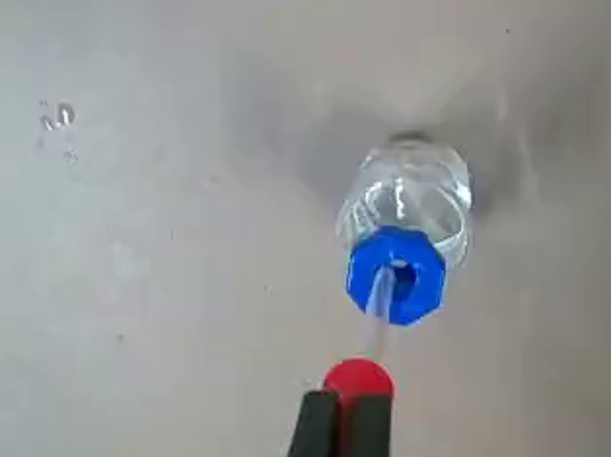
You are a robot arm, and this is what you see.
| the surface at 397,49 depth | 13 in |
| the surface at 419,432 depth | 16 in |
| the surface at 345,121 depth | 14 in |
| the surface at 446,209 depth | 12 in |
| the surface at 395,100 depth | 14 in |
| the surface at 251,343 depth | 16 in |
